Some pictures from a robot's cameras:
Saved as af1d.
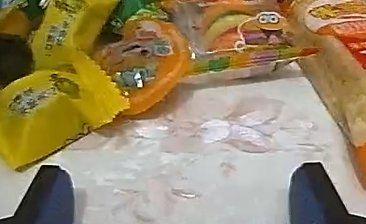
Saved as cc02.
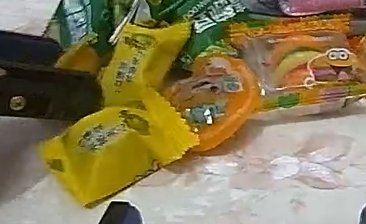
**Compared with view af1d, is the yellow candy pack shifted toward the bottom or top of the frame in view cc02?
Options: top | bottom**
bottom

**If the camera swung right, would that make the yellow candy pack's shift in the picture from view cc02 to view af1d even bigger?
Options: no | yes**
yes

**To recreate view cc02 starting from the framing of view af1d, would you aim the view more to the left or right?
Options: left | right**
left

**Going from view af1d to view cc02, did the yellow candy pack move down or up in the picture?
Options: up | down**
down

